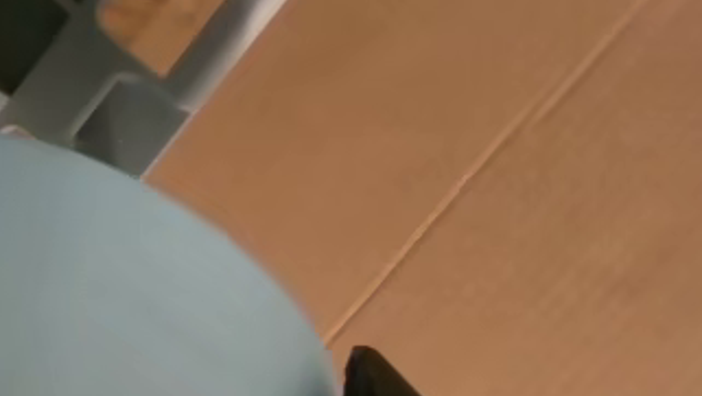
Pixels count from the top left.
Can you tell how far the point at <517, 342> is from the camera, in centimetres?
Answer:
32.1 centimeters
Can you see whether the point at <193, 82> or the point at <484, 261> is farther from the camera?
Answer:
the point at <484, 261>
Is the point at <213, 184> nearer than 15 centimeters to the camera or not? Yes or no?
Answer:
no
